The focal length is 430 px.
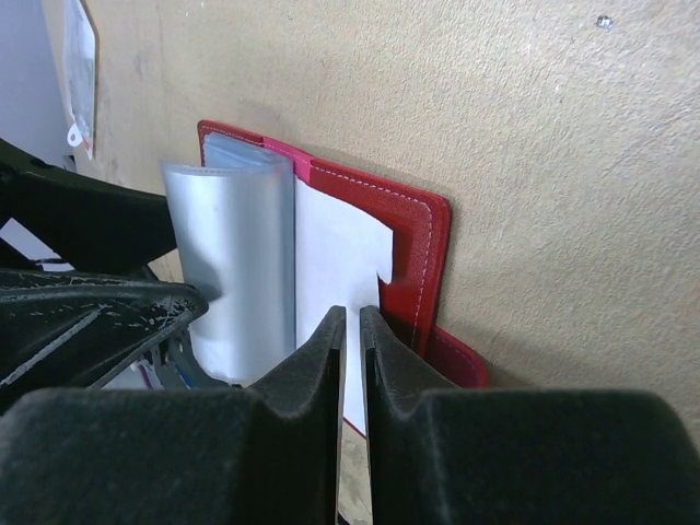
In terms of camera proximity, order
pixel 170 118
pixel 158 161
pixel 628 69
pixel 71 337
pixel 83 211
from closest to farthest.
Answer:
1. pixel 628 69
2. pixel 71 337
3. pixel 83 211
4. pixel 170 118
5. pixel 158 161

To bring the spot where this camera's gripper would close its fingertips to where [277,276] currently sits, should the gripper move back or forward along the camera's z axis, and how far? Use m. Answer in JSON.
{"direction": "forward", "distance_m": 0.026}

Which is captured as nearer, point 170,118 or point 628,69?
point 628,69

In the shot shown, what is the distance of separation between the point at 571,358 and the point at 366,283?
2.64 inches

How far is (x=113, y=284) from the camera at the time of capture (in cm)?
15.1

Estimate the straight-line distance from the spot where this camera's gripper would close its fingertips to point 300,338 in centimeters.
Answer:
5.4

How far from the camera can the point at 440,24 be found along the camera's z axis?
107mm

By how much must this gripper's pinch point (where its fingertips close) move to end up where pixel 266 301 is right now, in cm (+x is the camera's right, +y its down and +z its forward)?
(-3.6, -0.2, 2.7)

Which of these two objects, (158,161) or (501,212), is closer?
(501,212)

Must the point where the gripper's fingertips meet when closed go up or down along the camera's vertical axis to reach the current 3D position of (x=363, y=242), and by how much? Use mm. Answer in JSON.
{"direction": "up", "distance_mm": 24}

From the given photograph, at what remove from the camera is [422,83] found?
116 millimetres

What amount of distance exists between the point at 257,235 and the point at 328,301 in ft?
0.121

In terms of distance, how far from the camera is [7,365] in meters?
0.150

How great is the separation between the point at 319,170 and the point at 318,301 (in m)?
0.052

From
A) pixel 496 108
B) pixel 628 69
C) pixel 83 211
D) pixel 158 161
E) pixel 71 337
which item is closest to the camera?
pixel 628 69

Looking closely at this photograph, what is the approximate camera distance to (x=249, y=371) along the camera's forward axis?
189 mm

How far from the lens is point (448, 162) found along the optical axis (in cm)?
11.6

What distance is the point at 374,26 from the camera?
124mm

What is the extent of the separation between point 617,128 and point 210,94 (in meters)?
0.192

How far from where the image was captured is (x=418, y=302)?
13.1 cm

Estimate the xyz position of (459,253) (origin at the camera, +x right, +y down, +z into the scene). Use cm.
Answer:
(2.9, -0.4, 12.0)

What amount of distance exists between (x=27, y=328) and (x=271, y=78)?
12.8cm

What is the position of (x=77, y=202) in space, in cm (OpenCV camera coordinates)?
(-12.9, -3.0, 19.5)

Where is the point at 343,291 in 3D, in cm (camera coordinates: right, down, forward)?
(-0.5, 0.8, 15.8)

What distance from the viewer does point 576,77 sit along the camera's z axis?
86 millimetres

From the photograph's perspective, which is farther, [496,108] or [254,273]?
[254,273]

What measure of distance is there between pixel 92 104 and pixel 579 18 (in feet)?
1.466
